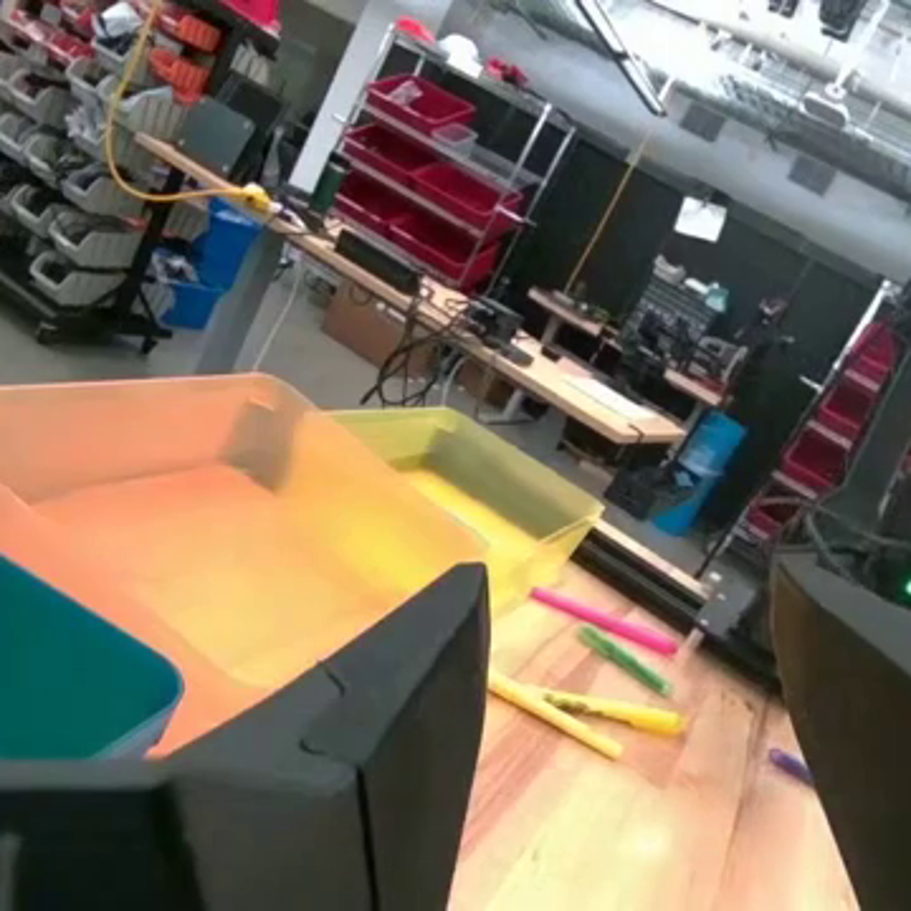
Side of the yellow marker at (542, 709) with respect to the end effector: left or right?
Left, that's it.
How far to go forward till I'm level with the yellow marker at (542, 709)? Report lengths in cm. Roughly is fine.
Close to 32 centimetres.
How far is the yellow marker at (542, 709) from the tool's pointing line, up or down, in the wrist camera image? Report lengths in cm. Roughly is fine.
Nudge it 26 centimetres down.
